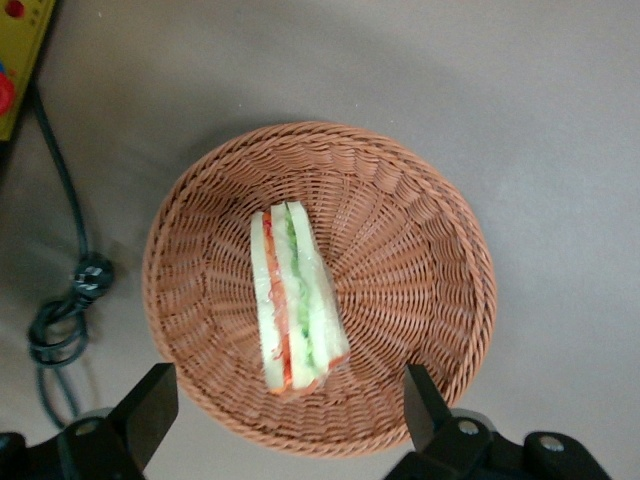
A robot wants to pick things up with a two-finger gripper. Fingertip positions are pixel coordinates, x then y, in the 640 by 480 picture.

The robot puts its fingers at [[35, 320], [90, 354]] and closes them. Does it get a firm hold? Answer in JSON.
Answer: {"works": true}

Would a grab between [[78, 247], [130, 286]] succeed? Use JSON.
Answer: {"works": false, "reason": "off_balance"}

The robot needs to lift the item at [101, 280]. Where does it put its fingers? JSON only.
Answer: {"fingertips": [[65, 275], [101, 316]]}

